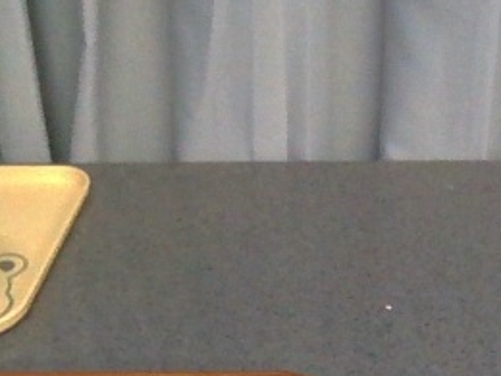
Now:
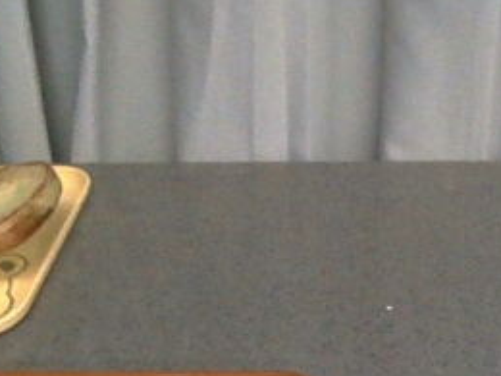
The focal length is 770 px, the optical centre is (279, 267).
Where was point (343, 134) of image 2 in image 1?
[343, 133]
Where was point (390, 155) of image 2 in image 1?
[389, 154]
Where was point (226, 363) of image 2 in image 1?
[225, 363]
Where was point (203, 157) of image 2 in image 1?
[202, 156]
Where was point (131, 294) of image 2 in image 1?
[131, 294]
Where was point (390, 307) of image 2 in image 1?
[389, 307]
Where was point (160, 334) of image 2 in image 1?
[160, 334]
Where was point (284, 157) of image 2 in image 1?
[283, 156]
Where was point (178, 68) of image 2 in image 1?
[177, 68]
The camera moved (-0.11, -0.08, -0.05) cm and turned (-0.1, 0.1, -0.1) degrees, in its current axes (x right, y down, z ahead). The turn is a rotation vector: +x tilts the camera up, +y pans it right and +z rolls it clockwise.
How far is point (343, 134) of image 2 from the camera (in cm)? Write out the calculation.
Match in image 1: (343, 133)
Lens distortion: small
Without the rotation = (343, 133) rotated by (0.1, -0.1, 0.1) degrees = (342, 132)
Disparity in y = 132 - 134 = -2 px, too small to triangulate
Estimated depth ≈ 70.2 cm
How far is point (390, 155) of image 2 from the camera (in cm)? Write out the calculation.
Match in image 1: (389, 154)
Lens distortion: small
Without the rotation = (389, 154) rotated by (0.1, -0.1, 0.1) degrees = (388, 153)
Disparity in x = 388 - 390 = -2 px, too small to triangulate
Estimated depth ≈ 68.9 cm
